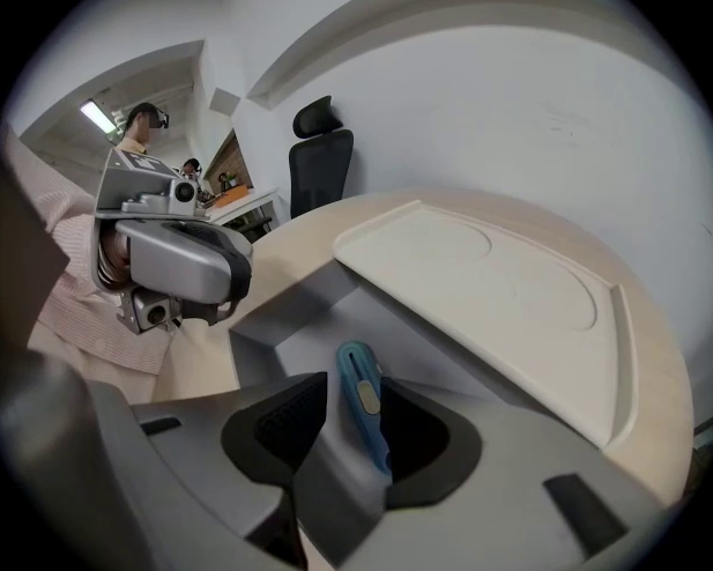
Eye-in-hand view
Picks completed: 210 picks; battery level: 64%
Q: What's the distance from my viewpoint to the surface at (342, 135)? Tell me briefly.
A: 64.4 cm, roughly.
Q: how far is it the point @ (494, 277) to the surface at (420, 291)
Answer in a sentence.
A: It comes to 6.3 cm.
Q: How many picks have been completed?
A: 210 picks have been completed.
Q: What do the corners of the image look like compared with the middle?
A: The corners are dark or black, while the middle is well lit.
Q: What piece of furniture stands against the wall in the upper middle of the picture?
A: A black office chair
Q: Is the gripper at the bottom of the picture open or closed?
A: Open
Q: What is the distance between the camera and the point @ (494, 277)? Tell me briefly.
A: 11.5 cm, roughly.
